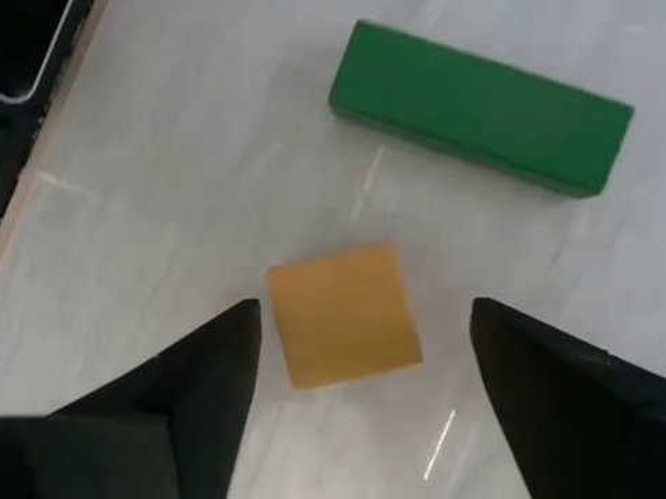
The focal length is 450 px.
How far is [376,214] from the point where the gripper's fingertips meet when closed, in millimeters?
32

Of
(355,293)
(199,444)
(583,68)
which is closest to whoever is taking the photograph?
(199,444)

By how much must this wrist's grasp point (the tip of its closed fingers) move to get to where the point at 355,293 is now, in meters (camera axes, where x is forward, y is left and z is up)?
(-0.014, 0.006, 0.008)

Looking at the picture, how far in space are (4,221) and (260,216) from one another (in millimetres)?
80

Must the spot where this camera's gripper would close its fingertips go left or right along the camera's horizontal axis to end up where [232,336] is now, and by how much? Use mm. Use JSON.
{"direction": "left", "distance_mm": 29}

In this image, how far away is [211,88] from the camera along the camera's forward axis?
0.132 metres

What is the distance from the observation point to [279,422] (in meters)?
0.128

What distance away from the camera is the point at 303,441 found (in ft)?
0.419

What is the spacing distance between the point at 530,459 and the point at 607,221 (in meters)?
0.070

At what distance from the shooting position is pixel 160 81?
0.134 metres

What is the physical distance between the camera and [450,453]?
12.4 cm

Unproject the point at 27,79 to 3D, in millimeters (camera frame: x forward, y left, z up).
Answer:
(127, 87, 48)

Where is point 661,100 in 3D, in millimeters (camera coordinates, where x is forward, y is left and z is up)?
(119, -88, 40)

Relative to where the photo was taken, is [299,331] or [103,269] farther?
[103,269]

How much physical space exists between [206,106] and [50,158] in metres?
0.051

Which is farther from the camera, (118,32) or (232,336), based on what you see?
(118,32)

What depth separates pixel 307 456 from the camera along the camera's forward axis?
0.419 feet

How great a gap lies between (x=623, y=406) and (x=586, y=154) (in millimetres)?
67

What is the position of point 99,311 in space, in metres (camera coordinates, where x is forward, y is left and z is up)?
(0.134, 0.070, -0.018)

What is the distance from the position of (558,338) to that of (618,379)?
1.6 cm

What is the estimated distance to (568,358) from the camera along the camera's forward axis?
76 millimetres

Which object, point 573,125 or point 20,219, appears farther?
point 20,219

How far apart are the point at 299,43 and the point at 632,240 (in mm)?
107

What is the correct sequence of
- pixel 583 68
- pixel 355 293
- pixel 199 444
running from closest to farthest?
pixel 199 444
pixel 355 293
pixel 583 68

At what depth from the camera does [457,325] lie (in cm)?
12.4

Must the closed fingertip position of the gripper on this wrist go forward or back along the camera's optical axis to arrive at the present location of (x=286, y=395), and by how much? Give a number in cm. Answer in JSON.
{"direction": "forward", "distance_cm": 1.9}

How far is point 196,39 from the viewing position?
13.3cm
